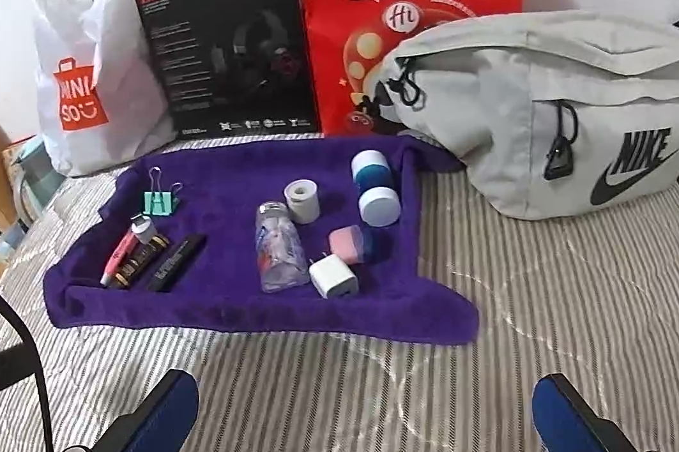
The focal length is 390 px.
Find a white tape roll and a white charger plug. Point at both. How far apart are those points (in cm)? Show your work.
White tape roll: at (303, 202), depth ≈ 34.6 cm
White charger plug: at (335, 277), depth ≈ 29.1 cm
Gap in the image plane ≈ 7.3 cm
Depth gap = 34.6 - 29.1 = 5.5 cm
Total distance = √(gap in the image plane² + depth gap²) = √(7.3² + 5.5²) = 9.1 cm
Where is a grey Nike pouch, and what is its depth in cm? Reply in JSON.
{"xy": [557, 108], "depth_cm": 26.8}
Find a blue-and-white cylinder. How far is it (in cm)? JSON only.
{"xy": [375, 189], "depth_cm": 33.6}
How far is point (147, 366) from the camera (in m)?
0.28
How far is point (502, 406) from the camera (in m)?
0.24
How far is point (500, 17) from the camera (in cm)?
26.9
